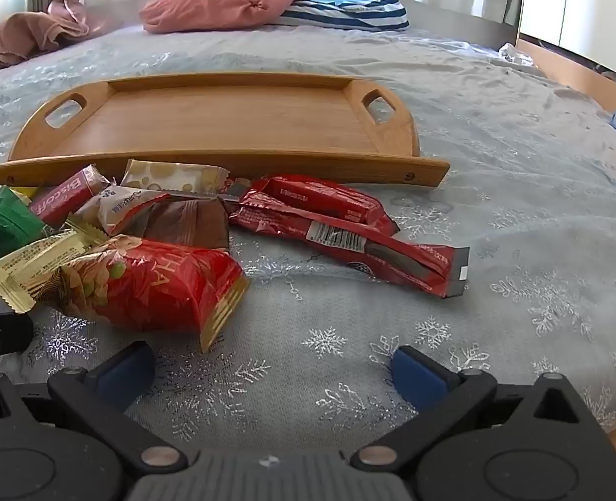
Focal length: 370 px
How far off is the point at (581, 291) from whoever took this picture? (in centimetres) 18.4
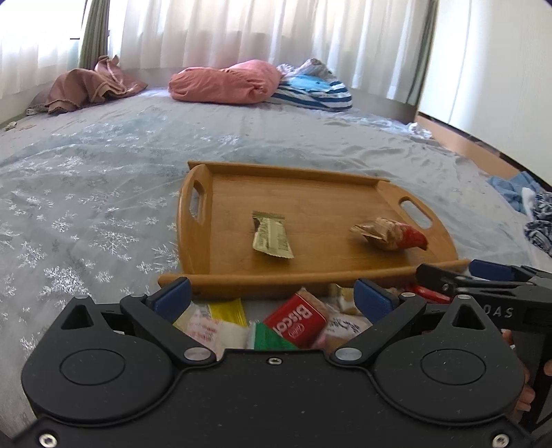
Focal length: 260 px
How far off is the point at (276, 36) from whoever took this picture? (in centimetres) 134.5
